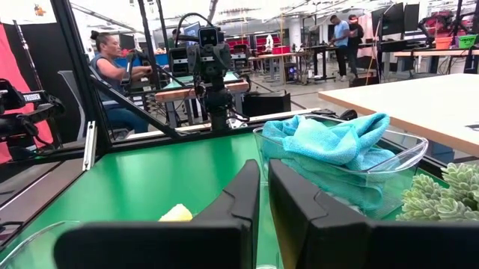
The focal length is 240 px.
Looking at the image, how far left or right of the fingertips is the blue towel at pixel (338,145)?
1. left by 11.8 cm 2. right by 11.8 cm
2.
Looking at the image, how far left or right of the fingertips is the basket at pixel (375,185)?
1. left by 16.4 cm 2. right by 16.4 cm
2.
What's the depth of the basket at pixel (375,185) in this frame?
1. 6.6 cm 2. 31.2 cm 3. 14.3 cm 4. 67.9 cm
2.
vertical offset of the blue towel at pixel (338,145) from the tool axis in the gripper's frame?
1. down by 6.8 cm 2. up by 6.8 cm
1.
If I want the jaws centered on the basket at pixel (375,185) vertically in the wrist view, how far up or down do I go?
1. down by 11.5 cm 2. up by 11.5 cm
1.
